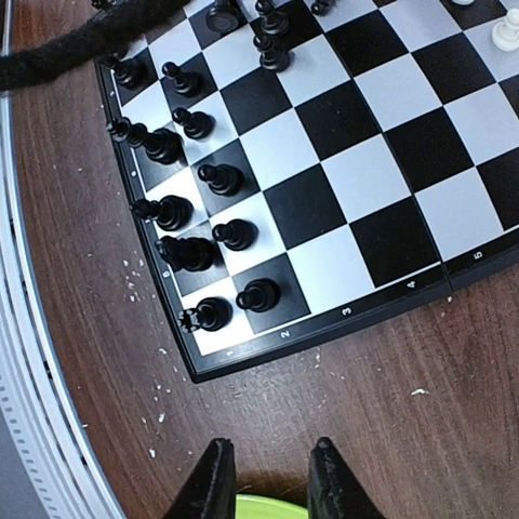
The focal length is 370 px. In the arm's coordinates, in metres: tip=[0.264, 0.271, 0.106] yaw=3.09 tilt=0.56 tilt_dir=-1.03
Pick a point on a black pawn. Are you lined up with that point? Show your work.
Black pawn: pixel (198, 124)
Where the gripper would land: (330, 368)
Offset right in the image ≈ -0.061 m
Offset up in the image ≈ 0.128 m
Image right, in the arm's axes = (cos(yaw), sin(yaw)) = (cos(3.09), sin(3.09)) = (-0.999, 0.052)
Image up, in the arm's axes = (-sin(yaw), cos(yaw)) = (-0.052, -0.999)
Move = offset right * image right + offset up * image up = -0.061 * (-0.999, 0.052) + 0.128 * (-0.052, -0.999) = (0.054, -0.131) m
Goal = tip + move = (0.264, 0.271) + (0.054, -0.131) = (0.318, 0.140) m
Length of the move = sqrt(0.054^2 + (-0.131)^2) = 0.142 m
Lined up (within 0.02 m)? 0.142 >= 0.02, so no
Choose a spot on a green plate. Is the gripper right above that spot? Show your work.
Green plate: pixel (251, 507)
Where the gripper would land: (330, 368)
Offset right in the image ≈ -0.044 m
Offset up in the image ≈ -0.093 m
Image right, in the arm's axes = (cos(yaw), sin(yaw)) = (cos(3.09), sin(3.09)) = (-0.999, 0.052)
Image up, in the arm's axes = (-sin(yaw), cos(yaw)) = (-0.052, -0.999)
Move = offset right * image right + offset up * image up = -0.044 * (-0.999, 0.052) + (-0.093) * (-0.052, -0.999) = (0.049, 0.091) m
Goal = tip + move = (0.264, 0.271) + (0.049, 0.091) = (0.313, 0.362) m
Length of the move = sqrt(0.049^2 + 0.091^2) = 0.103 m
Lined up (within 0.02 m)? 0.103 >= 0.02, so no
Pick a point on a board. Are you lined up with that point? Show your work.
Board: pixel (393, 156)
Where the gripper would land: (330, 368)
Offset right in the image ≈ 0.035 m
Offset up in the image ≈ 0.102 m
Image right, in the arm's axes = (cos(yaw), sin(yaw)) = (cos(3.09), sin(3.09)) = (-0.999, 0.052)
Image up, in the arm's axes = (-sin(yaw), cos(yaw)) = (-0.052, -0.999)
Move = offset right * image right + offset up * image up = 0.035 * (-0.999, 0.052) + 0.102 * (-0.052, -0.999) = (-0.040, -0.100) m
Goal = tip + move = (0.264, 0.271) + (-0.040, -0.100) = (0.224, 0.171) m
Length of the move = sqrt((-0.040)^2 + (-0.100)^2) = 0.108 m
Lined up (within 0.02 m)? 0.108 >= 0.02, so no
